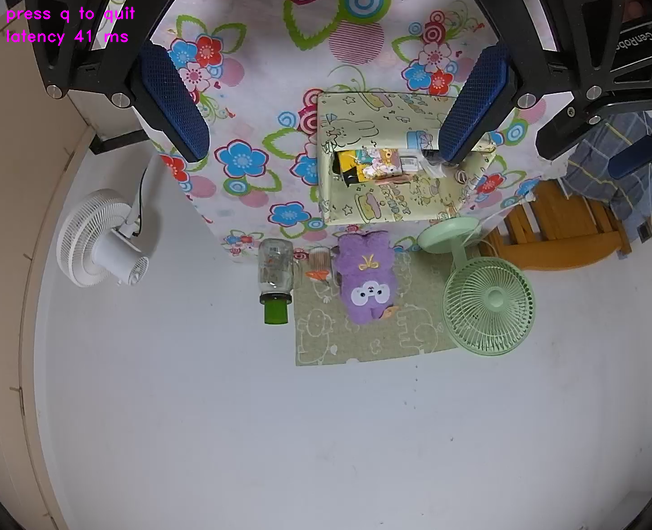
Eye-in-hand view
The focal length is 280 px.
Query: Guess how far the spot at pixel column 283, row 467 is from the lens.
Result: The depth is 55.8 cm.
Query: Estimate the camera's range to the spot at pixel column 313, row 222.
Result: Estimated at 56.5 cm.
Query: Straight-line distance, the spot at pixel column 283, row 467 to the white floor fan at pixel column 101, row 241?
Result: They're about 73.8 cm apart.
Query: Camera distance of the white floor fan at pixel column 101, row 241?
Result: That's 55.2 cm.
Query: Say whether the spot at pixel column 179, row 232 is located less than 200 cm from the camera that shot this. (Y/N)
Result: Y.
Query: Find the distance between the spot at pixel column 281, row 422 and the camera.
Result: That's 60.4 cm.
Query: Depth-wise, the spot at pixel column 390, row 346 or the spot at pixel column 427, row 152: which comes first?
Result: It's the spot at pixel column 427, row 152.
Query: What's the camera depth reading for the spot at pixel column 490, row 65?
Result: 5.7 cm, roughly.
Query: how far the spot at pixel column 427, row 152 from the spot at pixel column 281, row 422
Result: Estimated: 64.9 cm.
